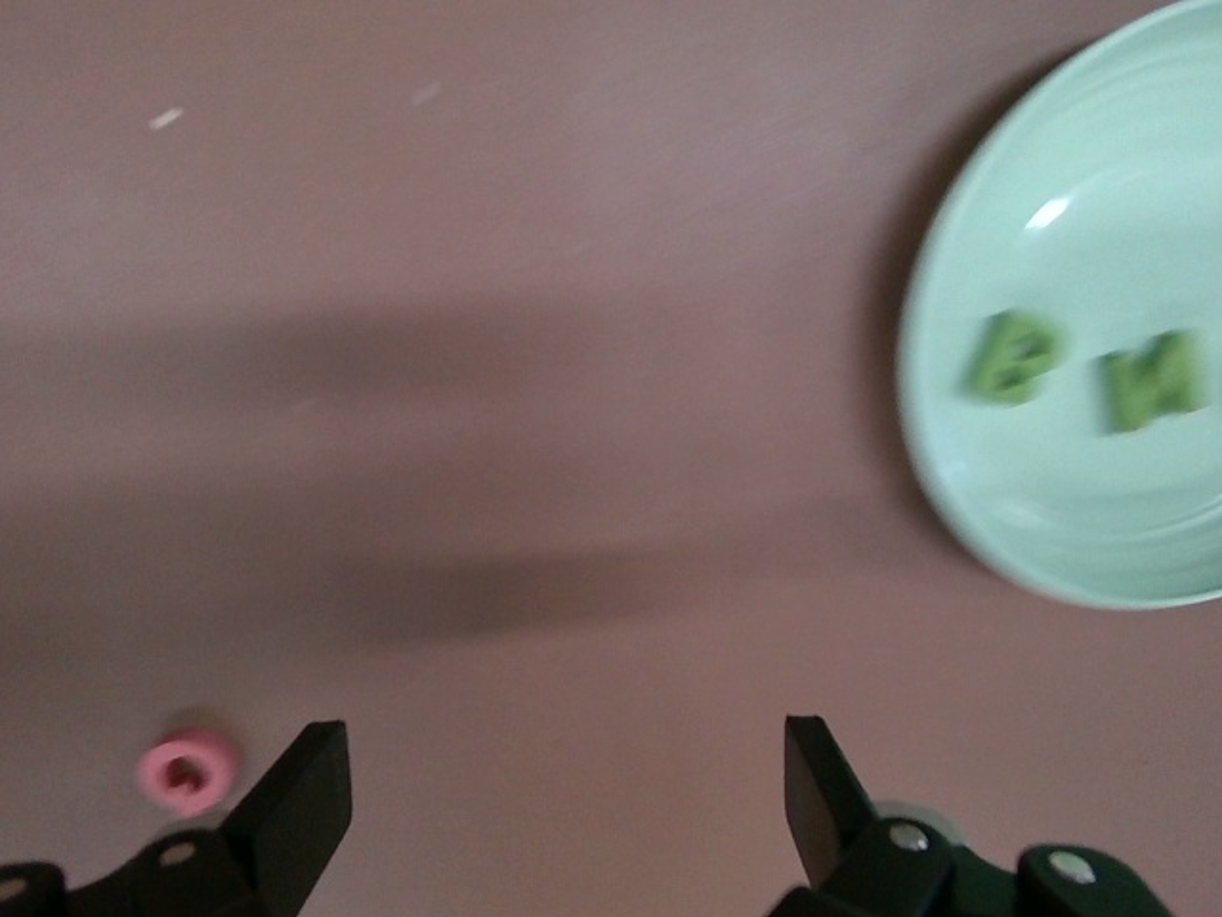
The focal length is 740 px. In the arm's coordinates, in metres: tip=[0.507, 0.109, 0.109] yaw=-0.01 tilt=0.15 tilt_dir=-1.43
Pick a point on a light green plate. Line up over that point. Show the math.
Light green plate: pixel (1079, 220)
Where the gripper would land: (575, 541)
Offset right in the picture ~ 0.172 m
Offset up in the picture ~ 0.112 m
Picture right, in the arm's axes = (cos(yaw), sin(yaw)) = (cos(-0.01), sin(-0.01)) = (1.000, -0.010)
Picture up, in the arm's axes = (-sin(yaw), cos(yaw)) = (0.010, 1.000)
Move = offset right * picture right + offset up * picture up = 0.172 * (1.000, -0.010) + 0.112 * (0.010, 1.000) = (0.173, 0.110) m
Target = tip + move = (0.507, 0.109) + (0.173, 0.110) = (0.680, 0.219) m
Length of the move = sqrt(0.173**2 + 0.110**2) = 0.205 m
Already lined up (within 0.02 m)? 0.205 >= 0.02, so no
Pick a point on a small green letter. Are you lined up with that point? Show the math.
Small green letter: pixel (1020, 348)
Where the gripper would land: (575, 541)
Offset right in the picture ~ 0.155 m
Offset up in the picture ~ 0.070 m
Picture right, in the arm's axes = (cos(yaw), sin(yaw)) = (cos(-0.01), sin(-0.01)) = (1.000, -0.010)
Picture up, in the arm's axes = (-sin(yaw), cos(yaw)) = (0.010, 1.000)
Move = offset right * picture right + offset up * picture up = 0.155 * (1.000, -0.010) + 0.070 * (0.010, 1.000) = (0.156, 0.068) m
Target = tip + move = (0.507, 0.109) + (0.156, 0.068) = (0.663, 0.177) m
Length of the move = sqrt(0.156**2 + 0.068**2) = 0.170 m
Lined up (within 0.02 m)? 0.170 >= 0.02, so no
